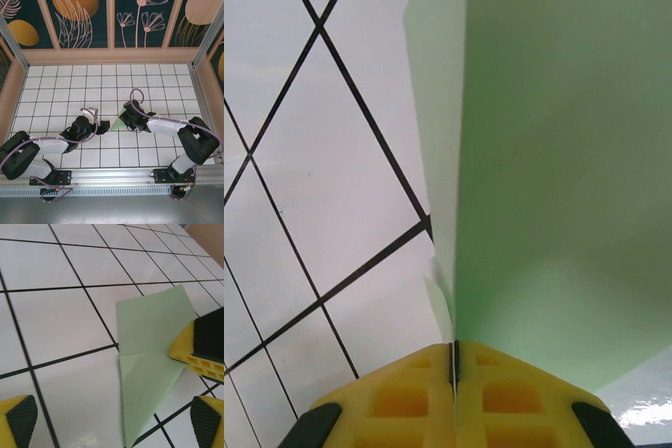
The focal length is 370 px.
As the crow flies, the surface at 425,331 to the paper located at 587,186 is 9.4cm.
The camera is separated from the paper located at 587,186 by 10.7cm.
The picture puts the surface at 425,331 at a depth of 16.2cm.
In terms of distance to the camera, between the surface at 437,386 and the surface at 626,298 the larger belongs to the surface at 626,298.
